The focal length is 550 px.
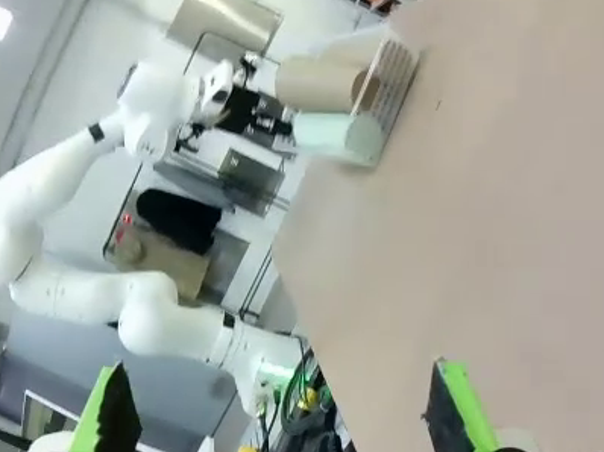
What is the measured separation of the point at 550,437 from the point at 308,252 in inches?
26.23

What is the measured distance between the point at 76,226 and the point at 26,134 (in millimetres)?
827

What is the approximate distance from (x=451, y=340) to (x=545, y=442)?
15.1cm

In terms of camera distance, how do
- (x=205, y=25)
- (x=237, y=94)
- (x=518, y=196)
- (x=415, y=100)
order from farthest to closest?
(x=205, y=25), (x=237, y=94), (x=415, y=100), (x=518, y=196)

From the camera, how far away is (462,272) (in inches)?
18.41

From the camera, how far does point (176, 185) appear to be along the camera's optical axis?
4.200 meters

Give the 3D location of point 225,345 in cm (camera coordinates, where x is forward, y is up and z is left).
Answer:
(107.8, -23.7, 15.1)

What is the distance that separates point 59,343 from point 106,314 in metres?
3.126

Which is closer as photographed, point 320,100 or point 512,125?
point 512,125

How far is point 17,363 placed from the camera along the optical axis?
4.177m

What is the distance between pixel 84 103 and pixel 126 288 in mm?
3217

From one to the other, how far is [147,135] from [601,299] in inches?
30.91

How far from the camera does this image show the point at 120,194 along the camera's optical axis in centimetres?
409.3

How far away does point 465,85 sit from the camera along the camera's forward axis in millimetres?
617

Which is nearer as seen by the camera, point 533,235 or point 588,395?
point 588,395

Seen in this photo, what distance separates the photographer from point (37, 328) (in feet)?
12.216

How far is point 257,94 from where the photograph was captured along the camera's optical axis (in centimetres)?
94.7

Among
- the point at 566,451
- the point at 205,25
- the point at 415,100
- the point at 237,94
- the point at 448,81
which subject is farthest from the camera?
the point at 205,25

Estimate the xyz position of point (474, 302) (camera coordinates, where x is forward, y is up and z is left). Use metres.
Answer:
(0.431, -0.062, -0.139)

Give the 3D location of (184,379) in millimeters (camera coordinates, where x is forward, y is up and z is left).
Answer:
(4308, -1252, 944)

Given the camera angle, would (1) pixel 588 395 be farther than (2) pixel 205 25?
No

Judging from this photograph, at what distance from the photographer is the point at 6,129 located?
11.044 feet

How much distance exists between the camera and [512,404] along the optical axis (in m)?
0.335
